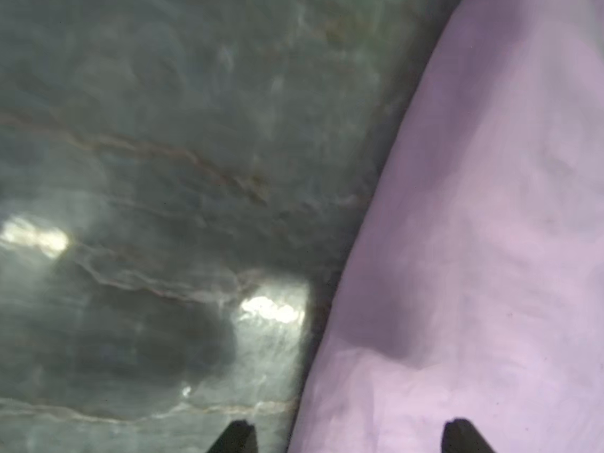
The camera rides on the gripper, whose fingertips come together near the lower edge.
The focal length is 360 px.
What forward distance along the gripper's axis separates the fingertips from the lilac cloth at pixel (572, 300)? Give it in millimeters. 45mm
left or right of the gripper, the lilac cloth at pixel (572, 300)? Right
